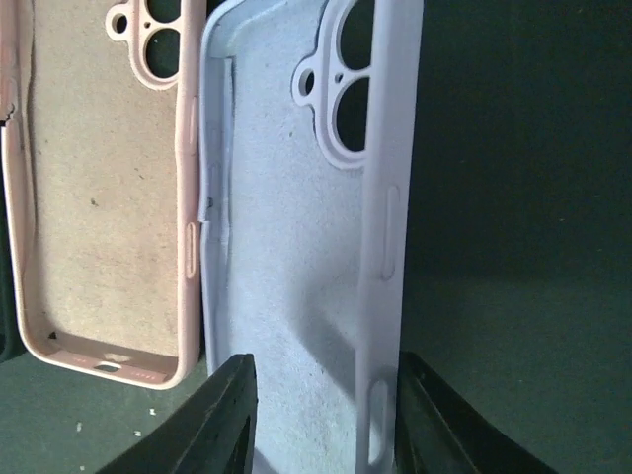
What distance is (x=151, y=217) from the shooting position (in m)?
0.136

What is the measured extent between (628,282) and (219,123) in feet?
0.422

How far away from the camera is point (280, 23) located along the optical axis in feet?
0.361

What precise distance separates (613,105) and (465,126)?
0.121ft

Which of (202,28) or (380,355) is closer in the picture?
(380,355)

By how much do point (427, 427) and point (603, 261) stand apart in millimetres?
79

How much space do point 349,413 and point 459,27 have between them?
0.366 feet

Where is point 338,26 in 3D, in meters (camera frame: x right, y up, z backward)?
(0.007, 0.057, -0.103)

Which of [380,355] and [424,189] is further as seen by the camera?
[424,189]

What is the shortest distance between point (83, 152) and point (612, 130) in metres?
0.166

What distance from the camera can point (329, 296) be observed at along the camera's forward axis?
10.8 cm

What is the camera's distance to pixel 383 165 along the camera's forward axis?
0.075 m

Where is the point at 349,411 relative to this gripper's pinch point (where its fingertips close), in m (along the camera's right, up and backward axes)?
(0.008, -0.015, -0.012)

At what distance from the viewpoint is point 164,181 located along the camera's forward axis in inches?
5.20

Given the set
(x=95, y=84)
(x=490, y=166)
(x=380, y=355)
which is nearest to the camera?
(x=380, y=355)

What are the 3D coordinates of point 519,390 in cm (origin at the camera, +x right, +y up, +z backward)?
(6.5, -4.8, -12.0)

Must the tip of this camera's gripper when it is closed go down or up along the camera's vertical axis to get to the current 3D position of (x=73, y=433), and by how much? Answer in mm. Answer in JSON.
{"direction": "down", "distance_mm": 53}

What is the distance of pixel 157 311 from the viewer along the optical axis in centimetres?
14.2

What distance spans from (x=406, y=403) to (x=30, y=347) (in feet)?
0.487

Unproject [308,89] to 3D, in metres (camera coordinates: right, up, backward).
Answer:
(-0.001, 0.042, -0.108)

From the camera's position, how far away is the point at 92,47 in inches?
5.10

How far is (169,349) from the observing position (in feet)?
0.472

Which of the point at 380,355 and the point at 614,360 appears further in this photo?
the point at 614,360

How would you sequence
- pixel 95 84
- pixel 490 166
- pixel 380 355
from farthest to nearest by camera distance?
1. pixel 95 84
2. pixel 490 166
3. pixel 380 355

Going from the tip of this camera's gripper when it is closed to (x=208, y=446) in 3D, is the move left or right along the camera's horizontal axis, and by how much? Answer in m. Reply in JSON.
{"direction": "left", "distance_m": 0.019}

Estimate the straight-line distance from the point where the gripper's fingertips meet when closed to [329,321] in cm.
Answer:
1.7

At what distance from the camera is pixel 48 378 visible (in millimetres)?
166
